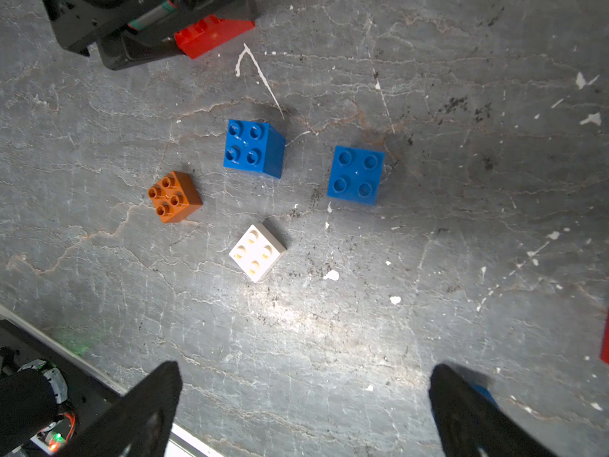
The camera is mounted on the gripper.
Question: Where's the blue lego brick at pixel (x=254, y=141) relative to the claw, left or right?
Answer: left

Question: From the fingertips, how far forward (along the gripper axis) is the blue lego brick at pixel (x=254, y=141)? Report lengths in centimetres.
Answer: 12.2 cm

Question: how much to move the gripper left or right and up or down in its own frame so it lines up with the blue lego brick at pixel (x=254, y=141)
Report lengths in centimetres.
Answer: left: 3.9 cm and up: 5.9 cm

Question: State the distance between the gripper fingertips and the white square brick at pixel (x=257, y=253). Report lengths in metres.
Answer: 0.119 m

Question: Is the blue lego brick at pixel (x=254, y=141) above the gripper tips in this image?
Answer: yes

